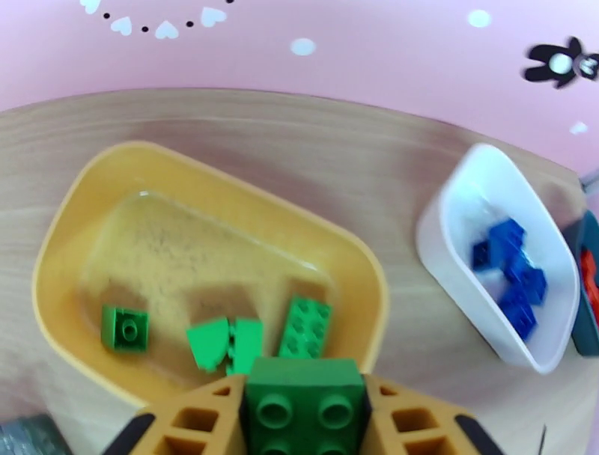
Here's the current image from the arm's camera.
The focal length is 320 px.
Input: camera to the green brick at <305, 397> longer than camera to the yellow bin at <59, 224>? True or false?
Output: False
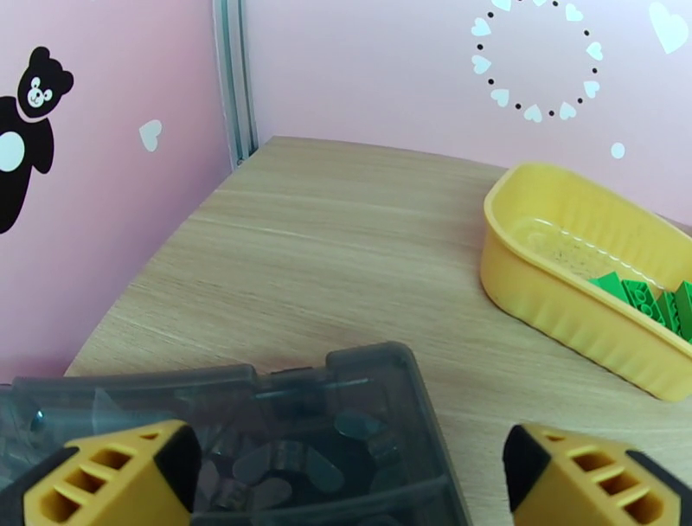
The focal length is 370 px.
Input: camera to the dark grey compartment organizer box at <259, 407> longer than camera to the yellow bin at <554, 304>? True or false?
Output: False
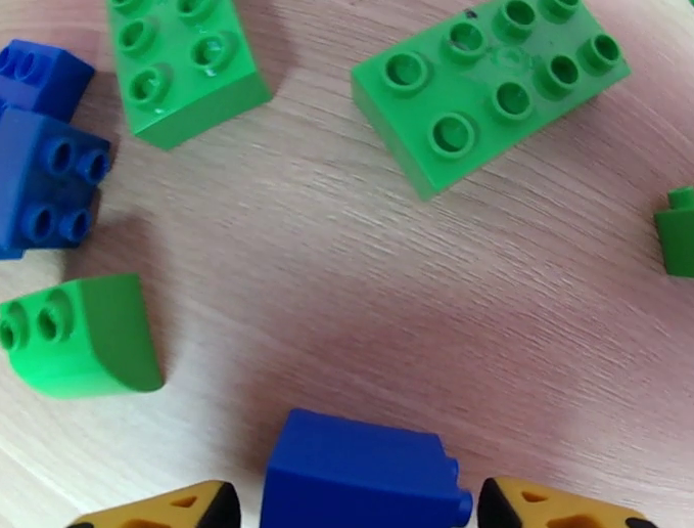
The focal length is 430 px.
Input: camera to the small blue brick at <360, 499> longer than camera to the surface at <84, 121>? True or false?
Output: False
